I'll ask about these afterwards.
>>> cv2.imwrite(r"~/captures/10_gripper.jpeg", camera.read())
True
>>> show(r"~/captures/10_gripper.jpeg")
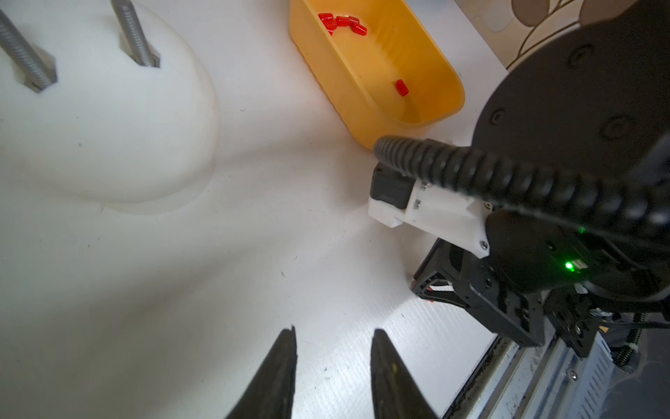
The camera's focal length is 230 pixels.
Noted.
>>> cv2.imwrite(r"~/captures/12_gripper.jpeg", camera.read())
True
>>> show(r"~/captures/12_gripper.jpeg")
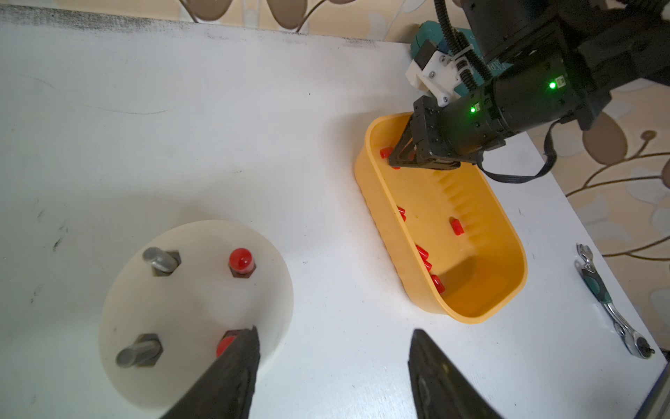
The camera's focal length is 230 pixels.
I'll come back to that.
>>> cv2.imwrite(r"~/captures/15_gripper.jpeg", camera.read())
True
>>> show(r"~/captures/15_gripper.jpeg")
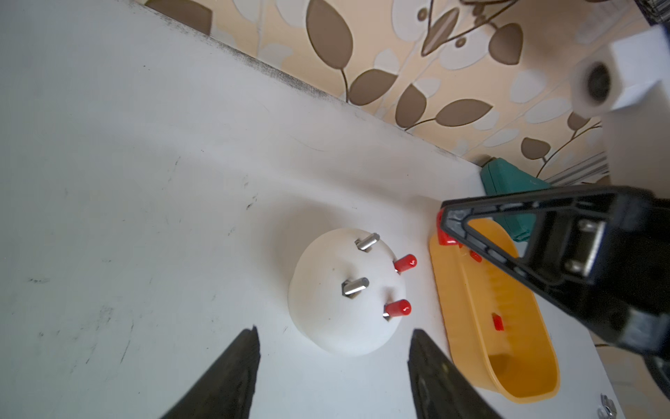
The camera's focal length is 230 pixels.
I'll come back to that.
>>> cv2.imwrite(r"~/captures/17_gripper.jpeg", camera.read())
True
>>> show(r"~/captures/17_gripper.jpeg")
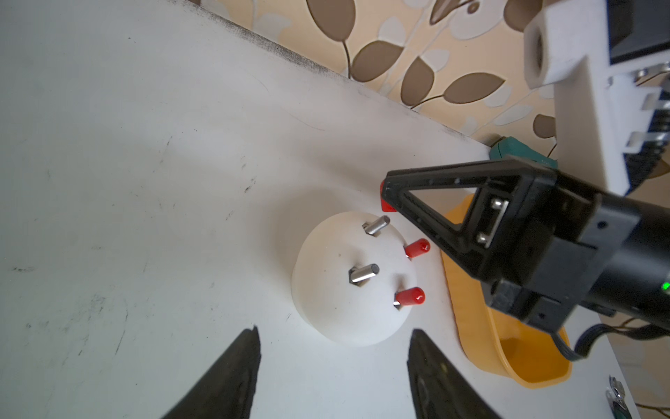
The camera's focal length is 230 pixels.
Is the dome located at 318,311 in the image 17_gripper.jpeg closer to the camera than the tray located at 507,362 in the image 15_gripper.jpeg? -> Yes
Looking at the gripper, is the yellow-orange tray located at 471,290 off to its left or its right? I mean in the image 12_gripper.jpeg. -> right
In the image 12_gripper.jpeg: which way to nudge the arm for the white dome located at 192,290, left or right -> left
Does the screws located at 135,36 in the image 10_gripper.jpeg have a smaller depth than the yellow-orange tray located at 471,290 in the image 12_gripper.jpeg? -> Yes
